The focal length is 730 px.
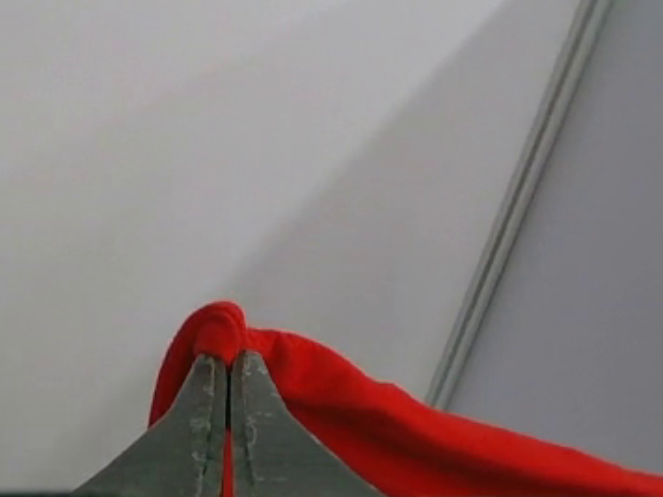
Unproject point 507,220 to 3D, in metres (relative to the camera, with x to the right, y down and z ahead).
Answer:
(0.232, -0.038, 1.023)

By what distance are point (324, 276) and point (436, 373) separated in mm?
333

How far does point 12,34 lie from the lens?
521mm

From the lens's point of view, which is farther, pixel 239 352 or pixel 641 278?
pixel 641 278

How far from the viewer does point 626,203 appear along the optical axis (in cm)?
93.2

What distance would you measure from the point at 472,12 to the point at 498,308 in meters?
0.42

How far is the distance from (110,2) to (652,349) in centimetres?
72.1

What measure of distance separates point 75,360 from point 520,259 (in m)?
0.62

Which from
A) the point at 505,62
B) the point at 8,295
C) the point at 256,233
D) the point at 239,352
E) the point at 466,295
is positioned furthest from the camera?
the point at 466,295

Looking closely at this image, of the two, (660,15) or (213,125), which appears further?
(660,15)

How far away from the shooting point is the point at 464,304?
3.499 feet

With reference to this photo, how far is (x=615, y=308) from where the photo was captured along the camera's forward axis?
942 mm

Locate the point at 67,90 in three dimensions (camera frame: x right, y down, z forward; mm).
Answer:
(-211, -128, 567)

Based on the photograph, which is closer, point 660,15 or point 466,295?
point 660,15

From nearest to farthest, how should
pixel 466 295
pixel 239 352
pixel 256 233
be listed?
1. pixel 239 352
2. pixel 256 233
3. pixel 466 295

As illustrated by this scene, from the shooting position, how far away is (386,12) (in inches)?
29.38

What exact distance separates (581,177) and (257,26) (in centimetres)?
50.5

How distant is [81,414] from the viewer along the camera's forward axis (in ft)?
2.35

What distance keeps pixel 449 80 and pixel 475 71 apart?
0.04 meters

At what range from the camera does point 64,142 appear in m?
0.58

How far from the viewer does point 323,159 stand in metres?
0.78

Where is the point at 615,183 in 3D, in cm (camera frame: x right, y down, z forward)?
(34.2, -7.9, 94.4)

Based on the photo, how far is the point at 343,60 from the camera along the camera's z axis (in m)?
0.74
